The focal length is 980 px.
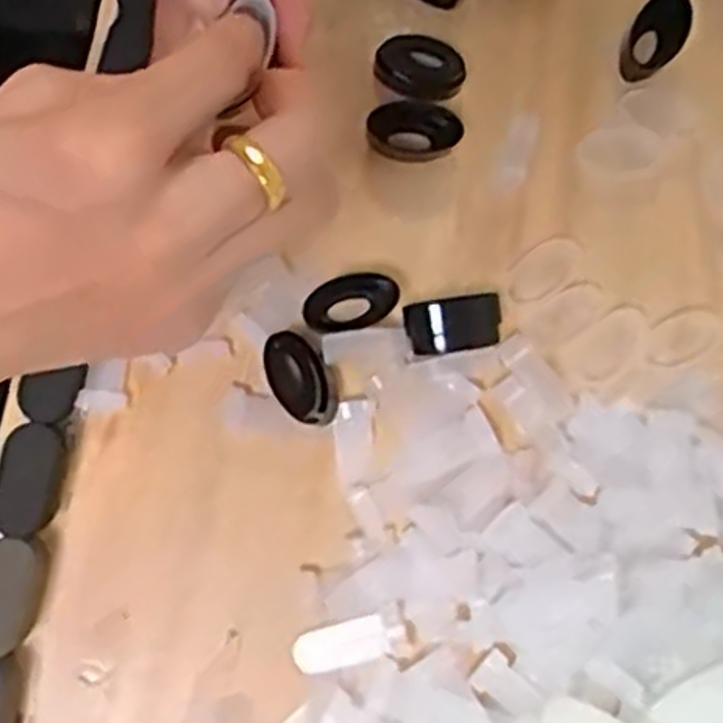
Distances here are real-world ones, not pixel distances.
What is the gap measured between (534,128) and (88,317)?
7.89 inches

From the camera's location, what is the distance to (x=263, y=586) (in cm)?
34.7

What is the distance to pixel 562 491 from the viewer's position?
0.351 m

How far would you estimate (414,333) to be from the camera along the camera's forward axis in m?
0.353

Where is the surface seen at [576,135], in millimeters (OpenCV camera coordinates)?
(80, -85, 363)

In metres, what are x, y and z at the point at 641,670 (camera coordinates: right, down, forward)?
(0.089, 0.098, 0.334)

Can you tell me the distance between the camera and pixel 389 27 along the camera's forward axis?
0.367 meters

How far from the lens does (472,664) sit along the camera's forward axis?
342 millimetres

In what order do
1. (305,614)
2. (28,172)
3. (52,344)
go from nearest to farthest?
(28,172) → (52,344) → (305,614)

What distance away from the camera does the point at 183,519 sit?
34.7 centimetres

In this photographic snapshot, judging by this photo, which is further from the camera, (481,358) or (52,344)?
(481,358)

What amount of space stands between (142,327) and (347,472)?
0.447 ft

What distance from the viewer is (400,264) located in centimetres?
35.5

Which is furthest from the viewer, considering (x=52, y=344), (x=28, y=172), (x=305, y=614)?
(x=305, y=614)

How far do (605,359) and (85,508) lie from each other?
0.192m

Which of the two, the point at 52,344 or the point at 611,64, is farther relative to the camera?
the point at 611,64

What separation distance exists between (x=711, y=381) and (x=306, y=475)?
148mm

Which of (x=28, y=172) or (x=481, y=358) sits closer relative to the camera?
(x=28, y=172)

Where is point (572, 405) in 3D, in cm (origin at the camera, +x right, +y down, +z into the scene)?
(7.4, 1.5, 35.4)

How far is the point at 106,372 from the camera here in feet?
1.131

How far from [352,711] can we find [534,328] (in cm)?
14.5

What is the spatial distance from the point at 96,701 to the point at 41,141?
20.8 centimetres

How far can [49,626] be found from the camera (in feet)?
1.111
